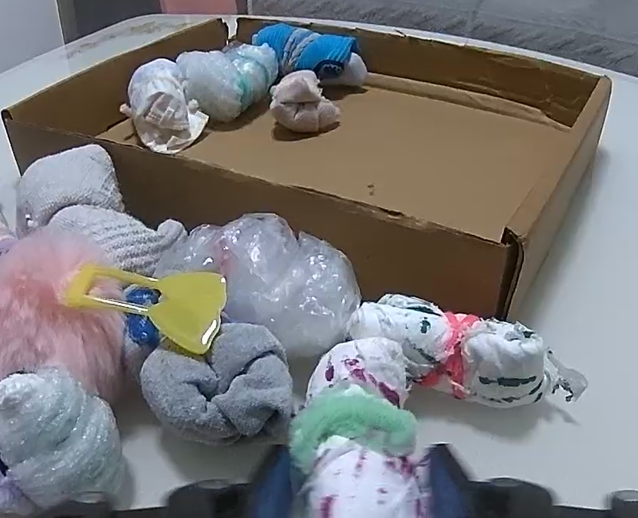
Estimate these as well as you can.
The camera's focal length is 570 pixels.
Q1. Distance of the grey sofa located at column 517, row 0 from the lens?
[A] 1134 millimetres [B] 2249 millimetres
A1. [A] 1134 millimetres

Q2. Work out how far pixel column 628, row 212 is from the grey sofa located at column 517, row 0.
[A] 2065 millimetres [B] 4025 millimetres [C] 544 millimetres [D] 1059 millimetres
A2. [D] 1059 millimetres

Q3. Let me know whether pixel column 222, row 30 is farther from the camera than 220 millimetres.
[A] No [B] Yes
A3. [B] Yes

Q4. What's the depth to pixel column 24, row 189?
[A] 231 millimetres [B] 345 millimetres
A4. [A] 231 millimetres

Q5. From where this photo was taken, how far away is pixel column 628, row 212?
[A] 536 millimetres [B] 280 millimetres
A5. [B] 280 millimetres

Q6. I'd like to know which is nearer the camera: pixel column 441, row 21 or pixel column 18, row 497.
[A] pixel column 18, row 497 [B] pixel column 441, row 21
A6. [A] pixel column 18, row 497

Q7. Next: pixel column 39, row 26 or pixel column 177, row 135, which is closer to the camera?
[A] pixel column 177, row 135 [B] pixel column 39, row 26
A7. [A] pixel column 177, row 135

